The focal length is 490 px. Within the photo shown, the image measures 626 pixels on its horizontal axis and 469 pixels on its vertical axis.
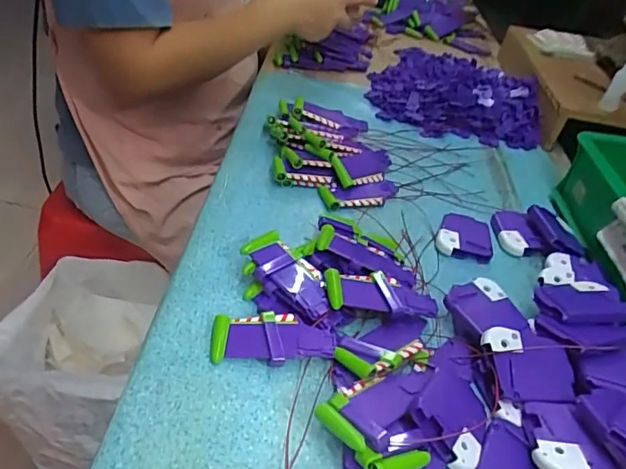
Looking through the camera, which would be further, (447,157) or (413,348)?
(447,157)

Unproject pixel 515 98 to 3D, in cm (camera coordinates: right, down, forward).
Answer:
(27.3, -18.5, 68.1)

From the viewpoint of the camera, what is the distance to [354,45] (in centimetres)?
79.6

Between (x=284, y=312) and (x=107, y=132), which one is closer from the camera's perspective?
(x=284, y=312)

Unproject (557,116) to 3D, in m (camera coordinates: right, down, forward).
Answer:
(0.307, -0.150, 0.637)

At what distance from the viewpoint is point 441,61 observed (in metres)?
0.696

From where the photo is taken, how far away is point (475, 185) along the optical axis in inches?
22.14

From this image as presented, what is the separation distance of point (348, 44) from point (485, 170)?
331 millimetres

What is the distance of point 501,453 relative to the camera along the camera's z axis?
1.059 feet

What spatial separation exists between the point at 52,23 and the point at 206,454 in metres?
0.643

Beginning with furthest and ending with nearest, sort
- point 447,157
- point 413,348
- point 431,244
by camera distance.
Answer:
point 447,157
point 431,244
point 413,348

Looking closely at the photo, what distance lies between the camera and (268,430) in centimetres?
32.0

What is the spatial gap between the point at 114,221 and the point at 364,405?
58.3 cm

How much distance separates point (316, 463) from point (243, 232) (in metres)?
0.220

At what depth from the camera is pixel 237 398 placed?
33.2 centimetres

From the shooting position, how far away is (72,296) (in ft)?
2.774

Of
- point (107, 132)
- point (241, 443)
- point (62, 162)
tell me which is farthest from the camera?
point (62, 162)

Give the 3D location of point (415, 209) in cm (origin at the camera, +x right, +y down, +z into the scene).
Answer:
(10.7, -2.7, 52.1)

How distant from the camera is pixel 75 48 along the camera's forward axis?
651 mm

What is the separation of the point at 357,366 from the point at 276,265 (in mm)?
103

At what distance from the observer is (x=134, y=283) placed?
0.845 metres

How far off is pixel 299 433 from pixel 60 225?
0.706 metres

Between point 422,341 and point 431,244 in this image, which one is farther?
point 431,244
